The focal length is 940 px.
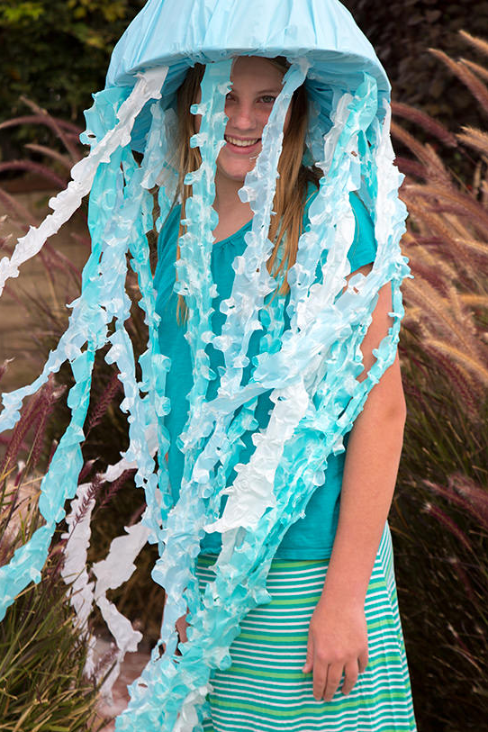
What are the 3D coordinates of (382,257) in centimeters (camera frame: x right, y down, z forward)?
(21, -16, 139)

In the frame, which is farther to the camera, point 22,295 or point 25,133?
point 25,133

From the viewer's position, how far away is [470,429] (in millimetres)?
2125

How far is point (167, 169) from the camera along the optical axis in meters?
1.64

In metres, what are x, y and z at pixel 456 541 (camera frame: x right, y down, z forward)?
(0.46, 0.38, 2.06)

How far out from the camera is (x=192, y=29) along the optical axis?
132cm

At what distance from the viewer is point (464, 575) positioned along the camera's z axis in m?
1.93

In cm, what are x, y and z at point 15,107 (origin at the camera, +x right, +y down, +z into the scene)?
(-147, -166, 595)

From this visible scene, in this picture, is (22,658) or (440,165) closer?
(22,658)

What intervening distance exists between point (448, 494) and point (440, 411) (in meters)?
0.47

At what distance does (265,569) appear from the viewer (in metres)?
1.36

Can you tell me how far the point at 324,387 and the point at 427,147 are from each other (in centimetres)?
157

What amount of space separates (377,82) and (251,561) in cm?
76

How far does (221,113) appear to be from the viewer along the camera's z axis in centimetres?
142

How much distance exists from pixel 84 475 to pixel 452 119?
2.72 m

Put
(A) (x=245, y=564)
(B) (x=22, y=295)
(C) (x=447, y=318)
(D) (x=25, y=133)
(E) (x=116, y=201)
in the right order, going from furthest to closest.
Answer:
1. (D) (x=25, y=133)
2. (B) (x=22, y=295)
3. (C) (x=447, y=318)
4. (E) (x=116, y=201)
5. (A) (x=245, y=564)

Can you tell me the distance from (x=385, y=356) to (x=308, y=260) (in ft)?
0.60

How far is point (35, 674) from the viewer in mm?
1575

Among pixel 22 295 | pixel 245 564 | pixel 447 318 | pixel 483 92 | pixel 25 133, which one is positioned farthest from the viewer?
pixel 25 133

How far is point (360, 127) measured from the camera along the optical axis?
143cm

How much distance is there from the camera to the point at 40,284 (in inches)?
214

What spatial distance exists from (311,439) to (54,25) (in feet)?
16.4

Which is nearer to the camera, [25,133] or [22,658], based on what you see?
[22,658]
